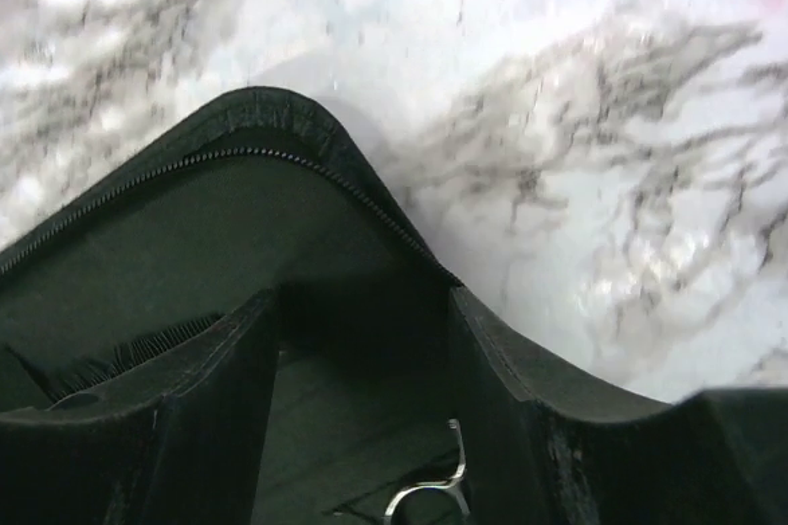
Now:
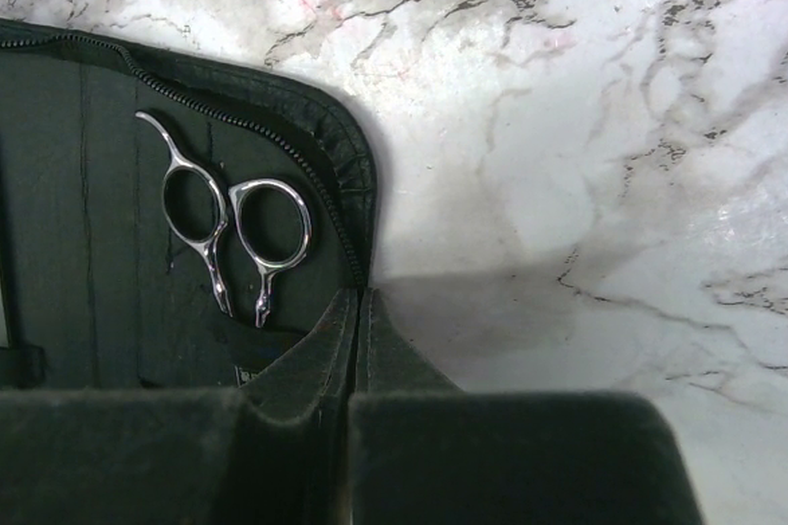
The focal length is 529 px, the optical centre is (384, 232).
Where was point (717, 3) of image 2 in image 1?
[671, 192]
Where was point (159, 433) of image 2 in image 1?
on the gripper
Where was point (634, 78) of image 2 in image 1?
[617, 245]
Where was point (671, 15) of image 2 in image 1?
[640, 199]
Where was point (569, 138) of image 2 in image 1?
[570, 292]
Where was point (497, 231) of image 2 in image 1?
hidden
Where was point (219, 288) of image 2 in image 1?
hidden
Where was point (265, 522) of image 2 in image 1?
on the gripper
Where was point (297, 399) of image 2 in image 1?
on the gripper
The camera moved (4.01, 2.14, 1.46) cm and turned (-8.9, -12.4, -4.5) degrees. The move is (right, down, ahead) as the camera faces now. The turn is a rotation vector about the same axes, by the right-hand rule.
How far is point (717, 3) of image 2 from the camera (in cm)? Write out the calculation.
Same point in image 1: (671, 192)
Lens distortion: small
Corrected for the turn = (671, 192) rotated by (8.9, 12.4, 4.5) degrees = (858, 126)
Disparity in x = 858 - 717 = 141 px
Pixels from centre = 858 - 384 = 474 px
Depth = (focal length * move right - pixels from centre * move ahead) / disparity = (529 * 4.01 - 474 * 1.46) / 141 = (2121.29 - 692.04) / 141 = 1429.25 / 141 = 10.1 cm
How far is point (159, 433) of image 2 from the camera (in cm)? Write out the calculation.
Same point in image 1: it moves with the camera, so can't triangulate
Depth by eye ≈ 3.2 cm
